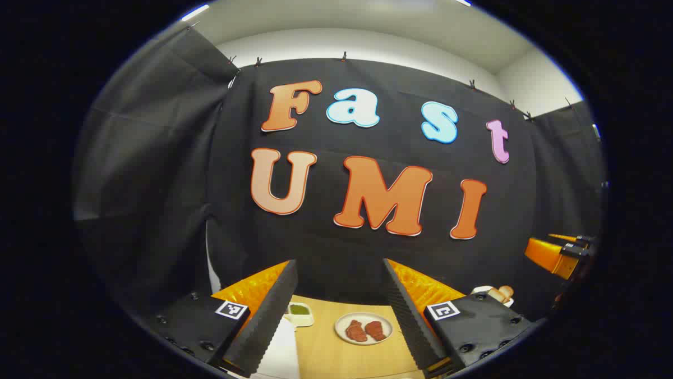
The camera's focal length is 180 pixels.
- Estimate depth: the point at 380,197. Answer in m.
= 0.598
- In this picture, how far from the camera is the point at 349,310? Answer in m.
= 0.571
- The point at 447,141 — depth? Answer in m.
= 0.589
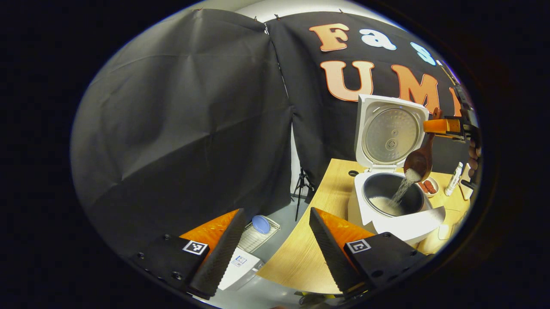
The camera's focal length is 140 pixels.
- Estimate depth: the counter at 301,253. Answer in m.
= 0.292
- In this picture, how far from the camera is the point at 375,93? Answer in m.
= 0.538
- The point at 293,212 — depth? Answer in m.
= 1.364
